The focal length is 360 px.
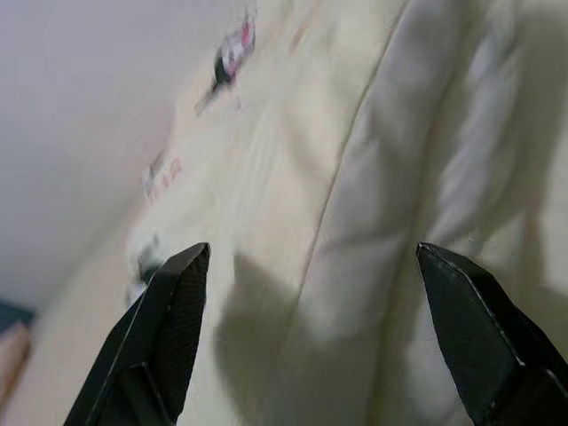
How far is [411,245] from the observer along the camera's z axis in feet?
0.390

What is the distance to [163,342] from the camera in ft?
0.245

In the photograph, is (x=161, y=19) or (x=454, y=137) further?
(x=161, y=19)

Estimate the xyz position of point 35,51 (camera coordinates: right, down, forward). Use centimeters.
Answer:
(-57.5, -36.4, 83.9)

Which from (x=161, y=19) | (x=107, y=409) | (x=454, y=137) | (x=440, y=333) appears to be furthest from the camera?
(x=161, y=19)

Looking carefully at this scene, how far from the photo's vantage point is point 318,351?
3.83 inches

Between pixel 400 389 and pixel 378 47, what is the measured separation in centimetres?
10.9

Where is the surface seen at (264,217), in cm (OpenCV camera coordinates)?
(-0.6, 0.3, 12.5)

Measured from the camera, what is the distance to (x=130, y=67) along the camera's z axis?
891 millimetres

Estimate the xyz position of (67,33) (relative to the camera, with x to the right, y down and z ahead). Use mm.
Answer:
(-499, -405, 838)

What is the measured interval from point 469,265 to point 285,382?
5.6cm

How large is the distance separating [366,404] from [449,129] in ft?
0.330

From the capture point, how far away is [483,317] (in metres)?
0.079

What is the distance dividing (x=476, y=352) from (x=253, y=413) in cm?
5.9

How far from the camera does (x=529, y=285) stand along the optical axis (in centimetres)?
11.7

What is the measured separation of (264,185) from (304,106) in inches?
1.34

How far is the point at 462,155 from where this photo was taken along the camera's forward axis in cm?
13.2

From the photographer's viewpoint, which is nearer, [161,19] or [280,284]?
[280,284]

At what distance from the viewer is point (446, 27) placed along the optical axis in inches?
5.42

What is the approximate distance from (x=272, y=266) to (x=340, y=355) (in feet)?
0.105

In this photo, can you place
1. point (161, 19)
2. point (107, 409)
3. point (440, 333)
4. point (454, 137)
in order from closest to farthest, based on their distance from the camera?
1. point (107, 409)
2. point (440, 333)
3. point (454, 137)
4. point (161, 19)

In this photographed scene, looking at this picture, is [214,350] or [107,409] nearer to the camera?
[107,409]

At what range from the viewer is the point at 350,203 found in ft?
0.340
